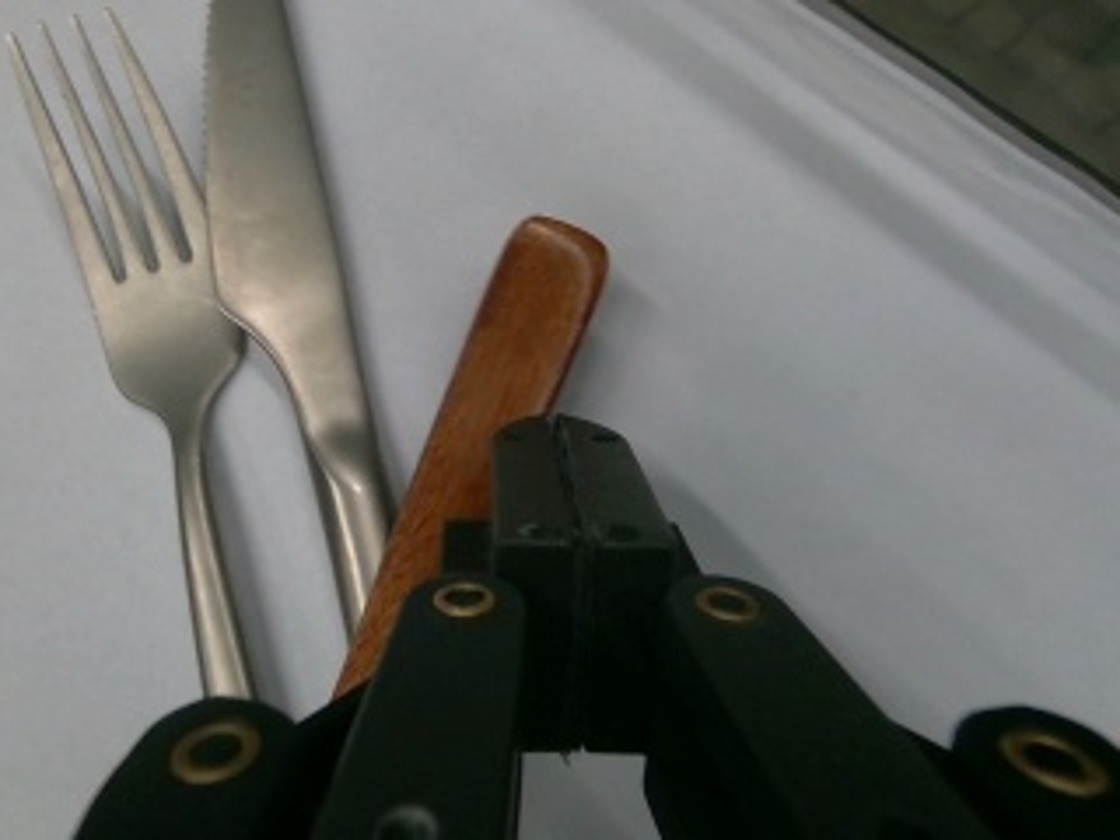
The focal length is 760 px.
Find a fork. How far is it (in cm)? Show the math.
Location: (169, 337)
Endpoints: (114, 371), (241, 332)
Apparent size = √((241 - 114)² + (371 - 332)²) = 133 px
Actual size ≈ 2.2 cm
Depth = focal length × actual size / apparent size = 760 × 2.2 / 133 = 12.6 cm
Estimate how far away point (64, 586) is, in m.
0.11
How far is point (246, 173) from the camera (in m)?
0.13
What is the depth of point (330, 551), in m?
0.11
